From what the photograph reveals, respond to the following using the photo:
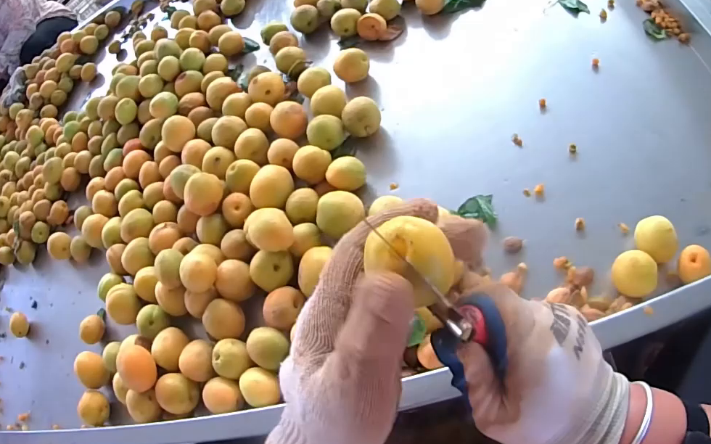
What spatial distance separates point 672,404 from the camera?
7.87 inches

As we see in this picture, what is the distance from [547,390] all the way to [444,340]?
59 millimetres

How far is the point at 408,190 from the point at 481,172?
8.1cm

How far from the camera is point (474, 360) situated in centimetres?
20.7

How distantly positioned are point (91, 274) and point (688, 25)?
0.921 metres

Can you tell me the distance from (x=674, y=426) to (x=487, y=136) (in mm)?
362

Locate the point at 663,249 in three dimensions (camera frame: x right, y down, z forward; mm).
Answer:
(276, 23, 330)

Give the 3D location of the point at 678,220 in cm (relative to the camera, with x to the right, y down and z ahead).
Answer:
(32.2, -0.3, 35.9)

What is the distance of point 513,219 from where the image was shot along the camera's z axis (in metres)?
0.423

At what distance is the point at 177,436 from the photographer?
1.216 ft

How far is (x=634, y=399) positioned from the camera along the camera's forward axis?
0.686 ft

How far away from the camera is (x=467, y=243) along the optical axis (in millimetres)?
233

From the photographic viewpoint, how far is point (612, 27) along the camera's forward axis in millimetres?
485

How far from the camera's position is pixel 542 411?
196 millimetres

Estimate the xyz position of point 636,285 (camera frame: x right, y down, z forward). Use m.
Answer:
(0.244, 0.055, 0.330)

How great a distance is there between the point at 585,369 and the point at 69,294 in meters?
0.703

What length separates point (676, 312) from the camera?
0.283 metres
